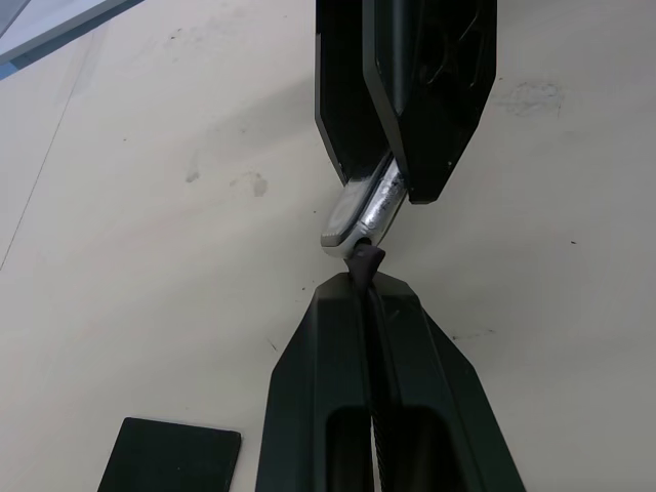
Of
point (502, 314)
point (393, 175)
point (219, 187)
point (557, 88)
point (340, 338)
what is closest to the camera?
point (340, 338)

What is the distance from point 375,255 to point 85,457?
6.25 inches

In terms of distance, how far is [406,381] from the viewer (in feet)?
0.200

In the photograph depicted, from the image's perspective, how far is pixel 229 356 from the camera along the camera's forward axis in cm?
16.6

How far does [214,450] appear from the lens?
143mm

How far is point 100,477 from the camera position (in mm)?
159

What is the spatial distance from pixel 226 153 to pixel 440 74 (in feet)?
0.622

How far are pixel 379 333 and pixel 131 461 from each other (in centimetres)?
13.4

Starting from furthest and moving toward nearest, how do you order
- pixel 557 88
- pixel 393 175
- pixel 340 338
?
pixel 557 88
pixel 393 175
pixel 340 338

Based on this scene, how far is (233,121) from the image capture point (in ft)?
0.871

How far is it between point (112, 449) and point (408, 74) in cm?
17.8

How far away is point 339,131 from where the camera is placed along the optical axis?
11.3cm

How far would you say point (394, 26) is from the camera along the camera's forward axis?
74mm

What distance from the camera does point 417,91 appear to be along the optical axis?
0.254ft

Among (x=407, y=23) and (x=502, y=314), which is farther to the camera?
(x=502, y=314)

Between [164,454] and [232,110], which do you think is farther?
[232,110]

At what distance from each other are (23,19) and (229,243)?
1011mm

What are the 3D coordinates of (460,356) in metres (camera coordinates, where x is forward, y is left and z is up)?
(0.069, -0.024, -0.019)

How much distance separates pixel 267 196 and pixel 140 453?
0.126m

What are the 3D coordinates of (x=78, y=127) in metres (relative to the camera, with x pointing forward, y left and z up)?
(0.362, 0.221, 0.108)

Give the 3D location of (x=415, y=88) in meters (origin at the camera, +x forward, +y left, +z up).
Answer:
(0.077, -0.018, 0.030)

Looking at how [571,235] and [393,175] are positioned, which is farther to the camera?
[571,235]

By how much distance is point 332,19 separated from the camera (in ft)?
0.369
